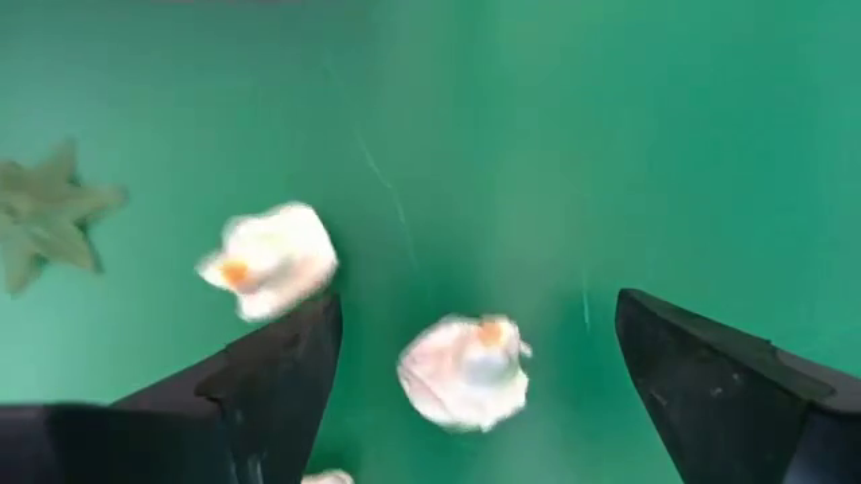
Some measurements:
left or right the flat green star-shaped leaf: Left.
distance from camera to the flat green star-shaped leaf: 5.0 inches.
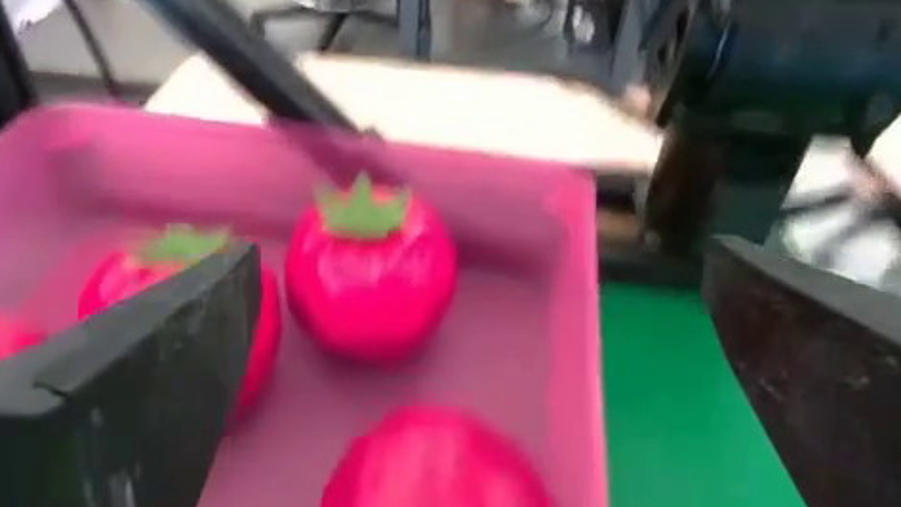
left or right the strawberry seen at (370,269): Left.
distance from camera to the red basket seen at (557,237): 10.3 inches.
